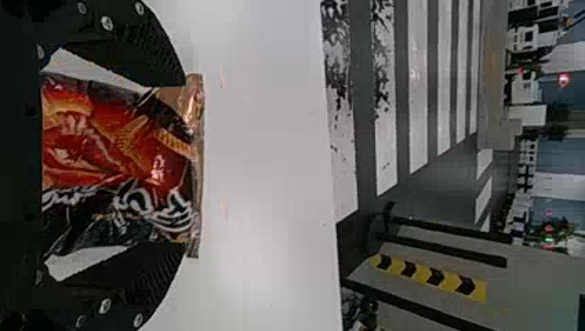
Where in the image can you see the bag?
(113,148)

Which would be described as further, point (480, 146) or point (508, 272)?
point (480, 146)

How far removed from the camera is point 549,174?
10164 millimetres

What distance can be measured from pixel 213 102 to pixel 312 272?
0.329 m

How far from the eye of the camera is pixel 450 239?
8.714 feet

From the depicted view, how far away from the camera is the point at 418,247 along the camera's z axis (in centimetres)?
213.3

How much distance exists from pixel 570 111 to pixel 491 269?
35.061ft

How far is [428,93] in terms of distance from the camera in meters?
3.214

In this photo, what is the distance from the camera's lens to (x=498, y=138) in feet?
17.882

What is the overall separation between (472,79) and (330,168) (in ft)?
17.683

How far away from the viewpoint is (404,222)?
8.470 ft

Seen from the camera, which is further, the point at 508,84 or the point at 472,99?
the point at 508,84

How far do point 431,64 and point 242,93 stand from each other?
3405mm

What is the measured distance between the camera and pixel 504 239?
2142 mm

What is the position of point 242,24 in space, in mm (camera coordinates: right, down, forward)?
(-62, -172, 365)

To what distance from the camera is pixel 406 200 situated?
9.650 feet

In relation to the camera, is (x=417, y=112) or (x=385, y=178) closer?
(x=385, y=178)

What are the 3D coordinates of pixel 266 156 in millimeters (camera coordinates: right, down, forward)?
(-35, -10, 412)
